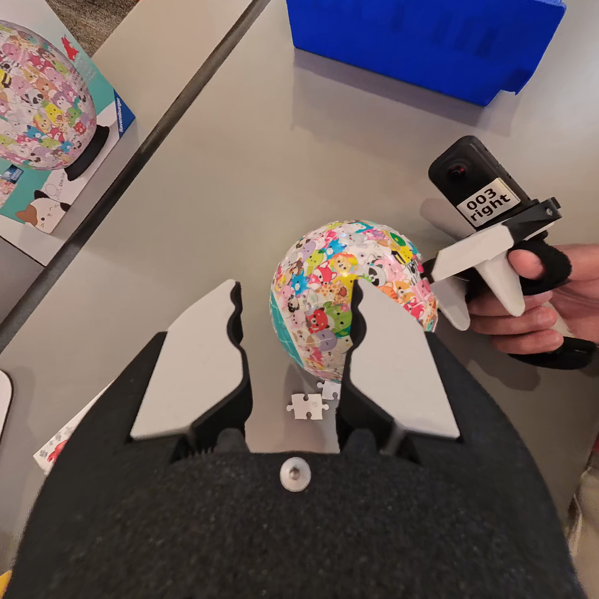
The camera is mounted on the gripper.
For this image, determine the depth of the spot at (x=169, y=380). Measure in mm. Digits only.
72
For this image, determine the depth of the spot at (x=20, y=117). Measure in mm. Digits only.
244
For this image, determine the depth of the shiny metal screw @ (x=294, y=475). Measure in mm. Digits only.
52
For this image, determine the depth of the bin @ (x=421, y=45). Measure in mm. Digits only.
276
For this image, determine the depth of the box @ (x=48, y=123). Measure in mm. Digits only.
264
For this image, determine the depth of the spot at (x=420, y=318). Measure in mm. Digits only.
155
